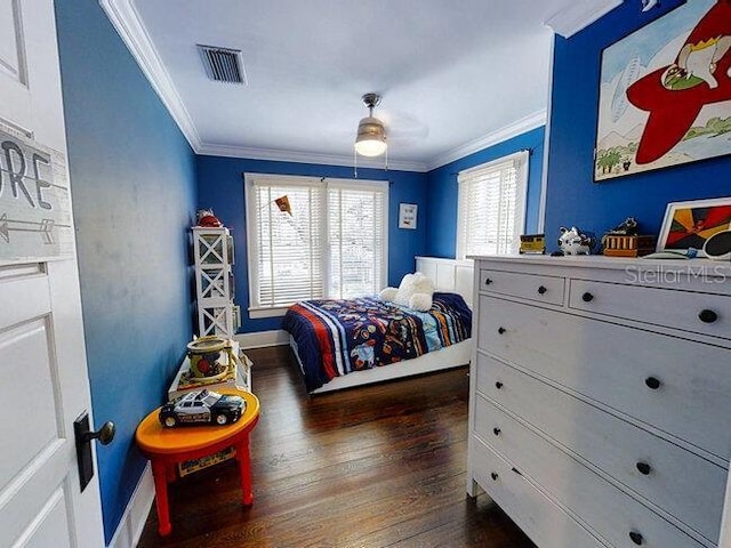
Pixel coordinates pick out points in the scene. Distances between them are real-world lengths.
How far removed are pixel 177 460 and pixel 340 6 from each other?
233 centimetres

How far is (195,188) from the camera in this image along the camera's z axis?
3746 millimetres

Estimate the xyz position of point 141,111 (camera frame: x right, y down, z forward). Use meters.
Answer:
(-1.32, -0.96, 1.85)

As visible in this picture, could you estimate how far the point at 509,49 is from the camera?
6.40 ft

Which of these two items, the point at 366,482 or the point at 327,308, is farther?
the point at 327,308

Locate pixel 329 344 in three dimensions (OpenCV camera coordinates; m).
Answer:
(-0.33, 0.64, 2.86)

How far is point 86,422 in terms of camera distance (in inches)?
29.0

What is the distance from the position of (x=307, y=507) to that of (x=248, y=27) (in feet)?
8.60

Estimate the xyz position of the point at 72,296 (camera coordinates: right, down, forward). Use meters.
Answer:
(-0.66, 0.05, 0.71)

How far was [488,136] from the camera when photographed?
349 centimetres

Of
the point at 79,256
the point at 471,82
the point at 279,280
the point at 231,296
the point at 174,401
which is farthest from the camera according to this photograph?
the point at 279,280

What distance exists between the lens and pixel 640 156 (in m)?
1.33

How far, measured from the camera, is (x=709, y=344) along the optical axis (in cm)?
81

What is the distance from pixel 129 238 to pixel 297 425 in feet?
5.60

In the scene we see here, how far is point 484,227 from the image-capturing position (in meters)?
3.70

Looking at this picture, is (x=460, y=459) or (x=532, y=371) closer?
(x=532, y=371)

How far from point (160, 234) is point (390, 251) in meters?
3.21

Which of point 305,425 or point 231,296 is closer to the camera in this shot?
point 305,425

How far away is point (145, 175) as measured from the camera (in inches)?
75.1

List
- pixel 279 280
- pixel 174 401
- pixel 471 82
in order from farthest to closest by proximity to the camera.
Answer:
pixel 279 280
pixel 471 82
pixel 174 401

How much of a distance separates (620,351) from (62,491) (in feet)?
4.91

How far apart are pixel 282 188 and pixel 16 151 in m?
3.84

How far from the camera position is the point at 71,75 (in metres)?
1.11
